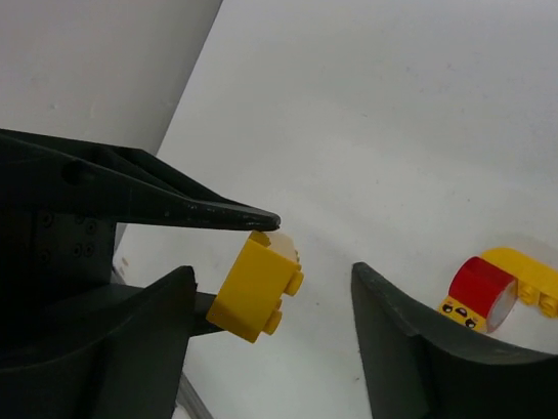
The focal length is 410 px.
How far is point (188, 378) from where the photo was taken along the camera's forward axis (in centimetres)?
56.3

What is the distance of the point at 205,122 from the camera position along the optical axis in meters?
0.662

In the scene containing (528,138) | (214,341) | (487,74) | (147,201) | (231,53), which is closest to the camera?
(147,201)

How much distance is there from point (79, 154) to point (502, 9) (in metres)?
0.391

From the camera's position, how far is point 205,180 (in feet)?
2.064

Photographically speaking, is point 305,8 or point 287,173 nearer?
point 287,173

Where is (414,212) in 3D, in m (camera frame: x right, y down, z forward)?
(0.130, 0.003, 0.387)

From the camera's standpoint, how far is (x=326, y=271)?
0.442 meters

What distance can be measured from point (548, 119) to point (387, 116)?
151 millimetres

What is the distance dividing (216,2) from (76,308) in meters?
0.778

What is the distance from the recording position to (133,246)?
741 millimetres

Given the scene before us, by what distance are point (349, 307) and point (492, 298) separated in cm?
16.3

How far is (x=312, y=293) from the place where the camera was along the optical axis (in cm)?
44.8

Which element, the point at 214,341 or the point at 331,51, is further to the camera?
the point at 214,341

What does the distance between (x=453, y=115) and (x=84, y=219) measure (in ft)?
1.110

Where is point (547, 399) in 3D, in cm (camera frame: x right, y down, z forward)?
(3.0, 2.1, 4.3)

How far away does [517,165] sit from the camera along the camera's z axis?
33.4cm

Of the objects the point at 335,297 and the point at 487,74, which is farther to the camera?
the point at 335,297

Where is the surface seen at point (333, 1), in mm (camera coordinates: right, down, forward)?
(70, -266, 521)

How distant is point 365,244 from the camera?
417 mm

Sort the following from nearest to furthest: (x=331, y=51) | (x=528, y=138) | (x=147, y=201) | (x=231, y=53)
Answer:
(x=147, y=201) < (x=528, y=138) < (x=331, y=51) < (x=231, y=53)

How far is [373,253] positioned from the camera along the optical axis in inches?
16.07

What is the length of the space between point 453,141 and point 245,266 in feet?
1.015
